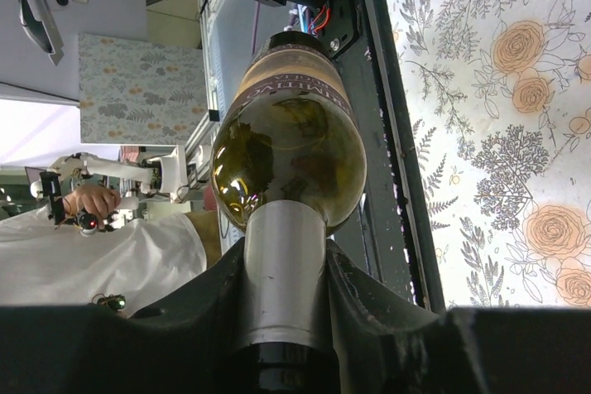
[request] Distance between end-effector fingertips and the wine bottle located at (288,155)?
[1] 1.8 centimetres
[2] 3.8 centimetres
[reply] 2
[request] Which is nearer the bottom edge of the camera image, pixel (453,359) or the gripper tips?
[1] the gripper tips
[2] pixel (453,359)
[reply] 2
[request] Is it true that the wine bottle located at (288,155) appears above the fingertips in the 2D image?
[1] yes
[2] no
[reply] 1
